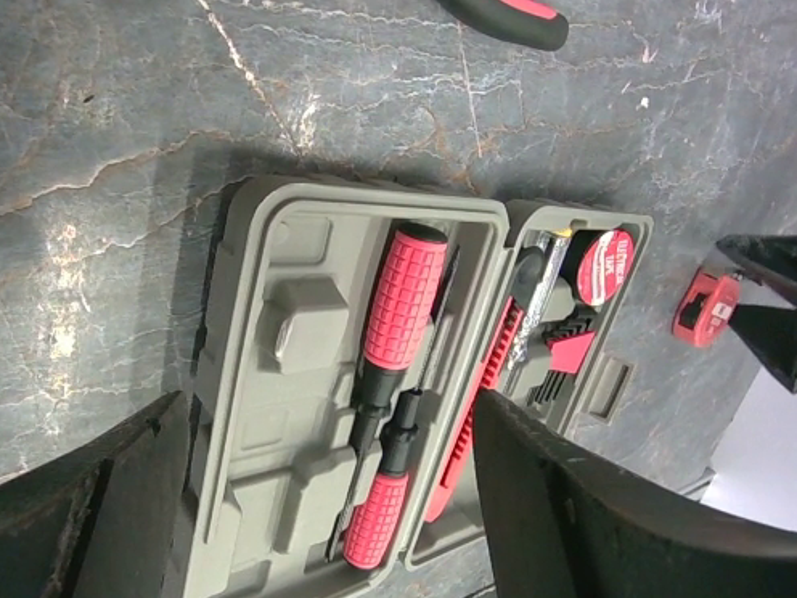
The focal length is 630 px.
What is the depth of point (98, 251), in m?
0.18
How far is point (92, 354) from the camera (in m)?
0.19
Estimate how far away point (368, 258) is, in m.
0.24
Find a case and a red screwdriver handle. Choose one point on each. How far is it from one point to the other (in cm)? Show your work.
Case: pixel (301, 248), depth ≈ 21.9 cm
Red screwdriver handle: pixel (368, 537), depth ≈ 29.4 cm
Difference in the image plane ≈ 12.9 cm
Depth difference = 29.4 - 21.9 = 7.5 cm
Total distance = √(difference in the image plane² + depth difference²) = √(12.9² + 7.5²) = 14.9 cm
